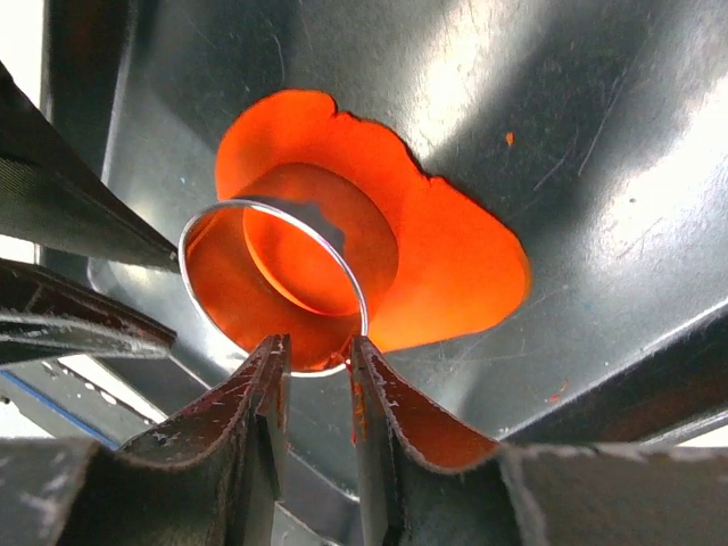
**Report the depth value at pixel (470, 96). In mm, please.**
143 mm

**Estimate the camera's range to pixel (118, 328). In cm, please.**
14.3 cm

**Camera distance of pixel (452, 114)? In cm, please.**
14.7 cm

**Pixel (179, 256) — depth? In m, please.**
0.166 m

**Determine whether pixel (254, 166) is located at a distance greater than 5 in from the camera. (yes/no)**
yes

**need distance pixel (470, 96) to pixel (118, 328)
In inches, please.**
4.9 in

